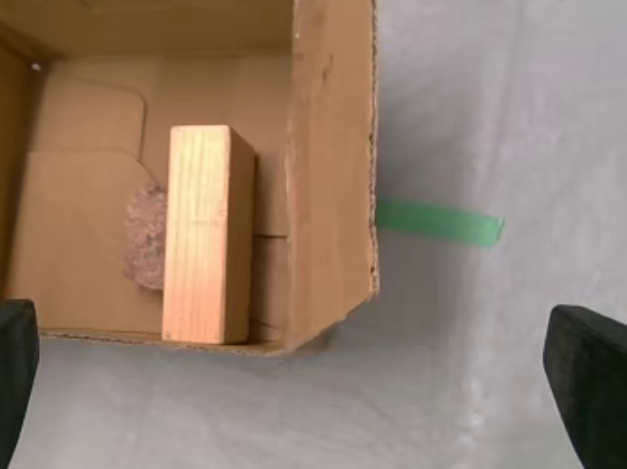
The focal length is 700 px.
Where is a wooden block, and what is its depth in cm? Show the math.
Position in the image: (210, 158)
Edges: (204, 343), (213, 126)
Apparent size = √((213 − 204)² + (343 − 126)²) = 217 px
True size ≈ 11.7 cm
Distance from the camera = focal length × true size ÷ apparent size = 700 × 11.7 ÷ 217 = 37.7 cm
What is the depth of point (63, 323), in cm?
45.5
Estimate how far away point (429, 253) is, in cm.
40.6
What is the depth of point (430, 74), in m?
0.43
